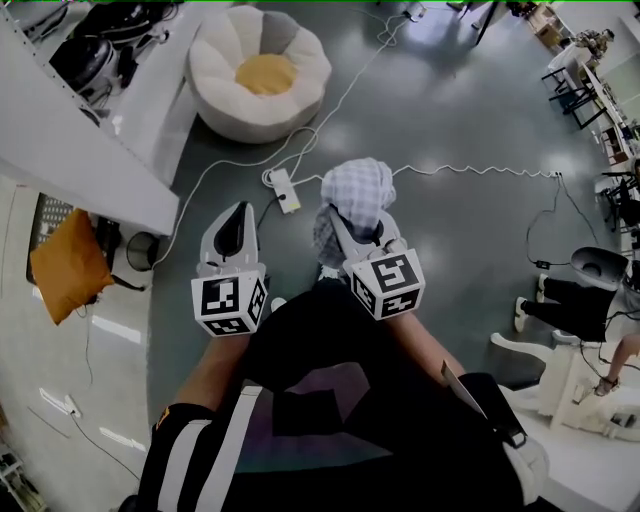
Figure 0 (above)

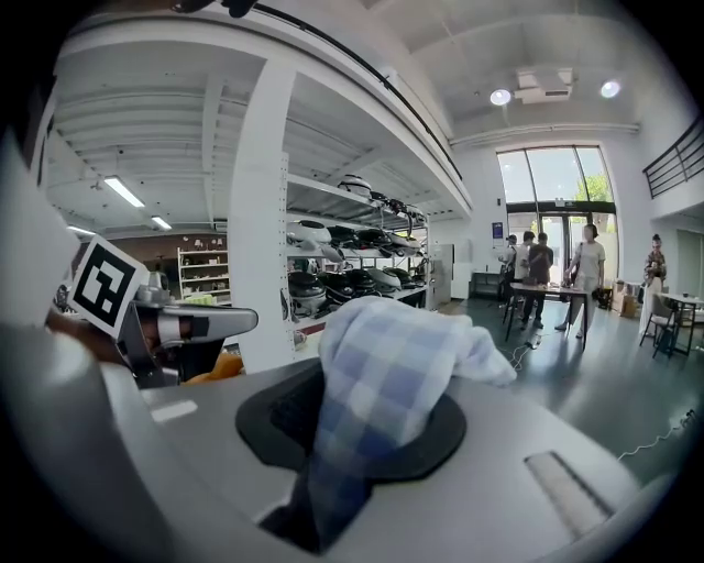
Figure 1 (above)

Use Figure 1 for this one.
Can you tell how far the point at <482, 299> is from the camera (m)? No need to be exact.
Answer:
3.9 m.
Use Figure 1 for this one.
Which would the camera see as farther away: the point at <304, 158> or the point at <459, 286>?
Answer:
The point at <459, 286>.
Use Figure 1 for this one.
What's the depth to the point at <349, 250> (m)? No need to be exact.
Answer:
1.1 m.
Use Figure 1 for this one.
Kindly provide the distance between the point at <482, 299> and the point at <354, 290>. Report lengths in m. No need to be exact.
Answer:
4.3 m.
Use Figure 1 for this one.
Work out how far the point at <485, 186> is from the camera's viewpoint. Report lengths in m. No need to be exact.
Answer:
3.6 m.
